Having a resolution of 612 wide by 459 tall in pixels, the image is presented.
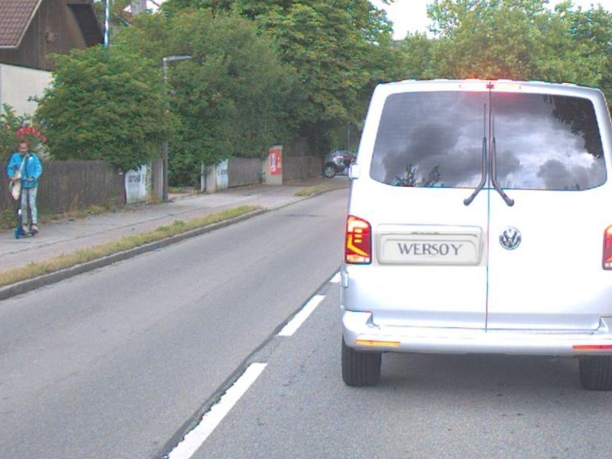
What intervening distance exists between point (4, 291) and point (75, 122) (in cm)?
1630

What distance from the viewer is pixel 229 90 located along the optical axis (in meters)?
41.7

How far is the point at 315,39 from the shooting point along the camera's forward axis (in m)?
53.4

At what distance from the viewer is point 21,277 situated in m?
14.2

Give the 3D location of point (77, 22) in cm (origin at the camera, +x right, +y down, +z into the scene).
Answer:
(-934, -815, 5253)

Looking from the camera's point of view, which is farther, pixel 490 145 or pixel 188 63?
pixel 188 63

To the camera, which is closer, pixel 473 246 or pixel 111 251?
pixel 473 246

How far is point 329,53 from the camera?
53443mm

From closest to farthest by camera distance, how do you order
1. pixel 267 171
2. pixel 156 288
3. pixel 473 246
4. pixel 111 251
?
pixel 473 246 → pixel 156 288 → pixel 111 251 → pixel 267 171

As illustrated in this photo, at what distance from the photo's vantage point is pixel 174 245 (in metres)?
20.7

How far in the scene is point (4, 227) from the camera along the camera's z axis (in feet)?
73.4

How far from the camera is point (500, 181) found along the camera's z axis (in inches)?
294

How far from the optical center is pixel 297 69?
53.3m

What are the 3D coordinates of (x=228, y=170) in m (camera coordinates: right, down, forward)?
(-2.69, -1.99, 44.70)

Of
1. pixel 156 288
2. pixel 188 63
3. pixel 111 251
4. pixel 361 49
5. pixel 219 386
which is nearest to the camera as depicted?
pixel 219 386

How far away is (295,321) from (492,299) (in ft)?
14.3

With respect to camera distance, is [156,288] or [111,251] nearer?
[156,288]

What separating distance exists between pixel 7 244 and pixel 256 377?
1167cm

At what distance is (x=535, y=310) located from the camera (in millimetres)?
7458

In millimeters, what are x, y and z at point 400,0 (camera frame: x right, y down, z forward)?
(4375, -10195, 57931)

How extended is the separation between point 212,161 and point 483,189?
114ft

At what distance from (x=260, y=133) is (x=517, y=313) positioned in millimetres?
42410

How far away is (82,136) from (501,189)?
22.4 m
